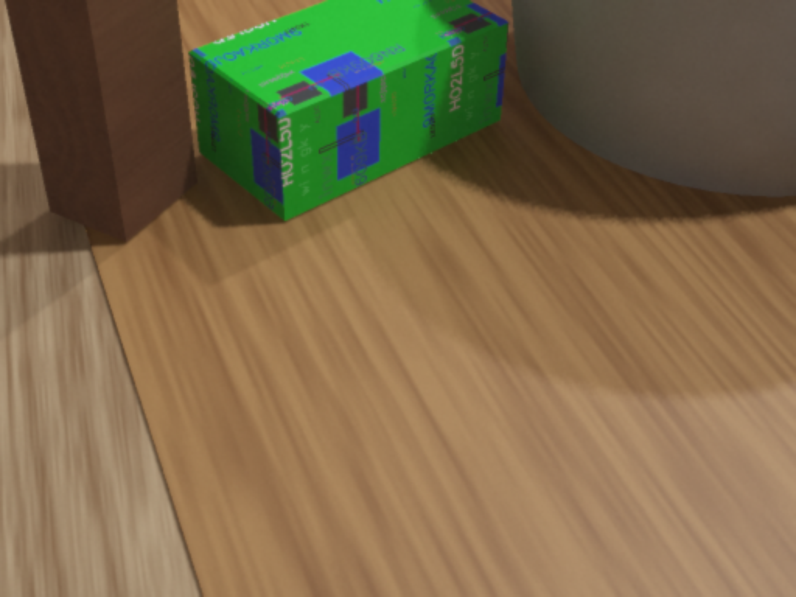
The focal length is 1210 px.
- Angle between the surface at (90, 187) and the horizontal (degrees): 90
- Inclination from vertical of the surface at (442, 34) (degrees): 89
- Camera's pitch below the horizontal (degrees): 41
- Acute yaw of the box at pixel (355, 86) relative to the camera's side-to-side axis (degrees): 40
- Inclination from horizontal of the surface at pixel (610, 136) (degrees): 80
